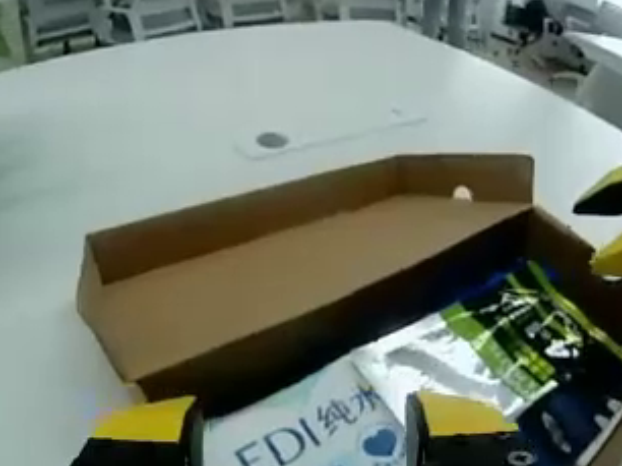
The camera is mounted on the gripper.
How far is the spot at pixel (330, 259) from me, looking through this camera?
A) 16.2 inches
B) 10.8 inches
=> B)
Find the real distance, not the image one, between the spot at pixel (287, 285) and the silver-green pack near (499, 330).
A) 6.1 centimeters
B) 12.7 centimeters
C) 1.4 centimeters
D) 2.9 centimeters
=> B)
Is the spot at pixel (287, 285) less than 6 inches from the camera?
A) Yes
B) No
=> B)
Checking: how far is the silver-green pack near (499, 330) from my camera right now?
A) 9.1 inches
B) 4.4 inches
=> A)
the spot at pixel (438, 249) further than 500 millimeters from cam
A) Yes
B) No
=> B)
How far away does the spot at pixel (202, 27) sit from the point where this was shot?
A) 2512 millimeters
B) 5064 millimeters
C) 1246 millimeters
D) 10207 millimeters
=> A)
